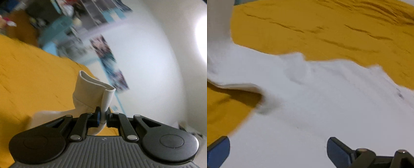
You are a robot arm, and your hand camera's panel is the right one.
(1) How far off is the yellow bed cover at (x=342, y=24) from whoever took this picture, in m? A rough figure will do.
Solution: Roughly 0.96 m.
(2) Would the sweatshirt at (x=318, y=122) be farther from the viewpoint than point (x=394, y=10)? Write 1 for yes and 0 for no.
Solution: 0
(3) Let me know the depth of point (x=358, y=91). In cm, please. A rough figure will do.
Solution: Looks like 39 cm.
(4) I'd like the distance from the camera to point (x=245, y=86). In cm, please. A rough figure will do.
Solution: Roughly 30 cm from the viewpoint.
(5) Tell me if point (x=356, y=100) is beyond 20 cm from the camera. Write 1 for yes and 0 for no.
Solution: 1
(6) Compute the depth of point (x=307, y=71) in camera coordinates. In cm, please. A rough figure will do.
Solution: Roughly 40 cm from the viewpoint.
